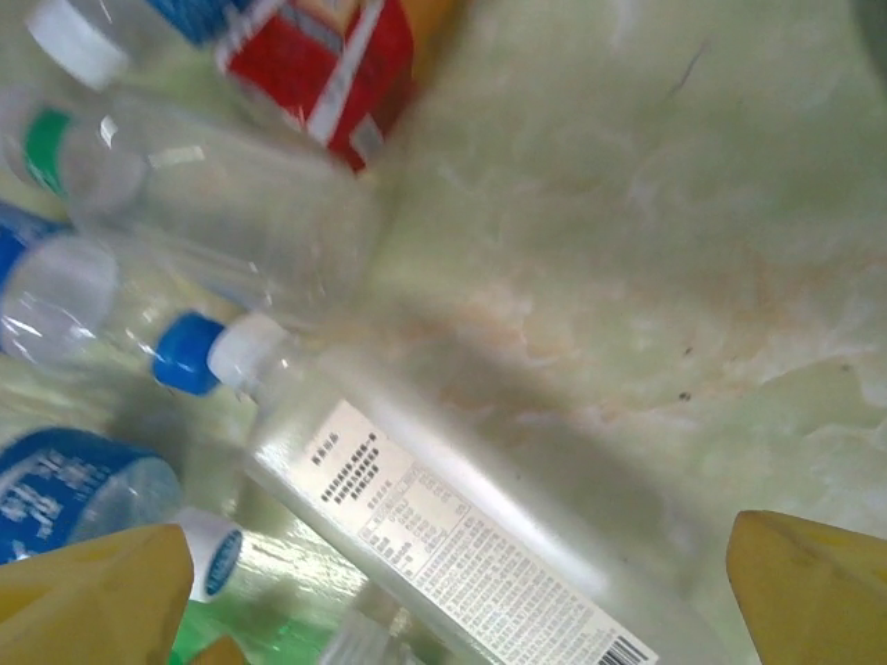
Would a gripper moving from the red-lettered label at pixel (330, 61) to the bottle at pixel (516, 582) need to go leftward in the frame?
No.
If this photo were turned upside down, would the pale blue label at pixel (53, 470) show up to the right or left of the bottle at pixel (516, 582)?
Right.
Would moving the gripper rightward in the image take it from the pale blue label at pixel (53, 470) toward the red-lettered label at pixel (330, 61)?
Yes.
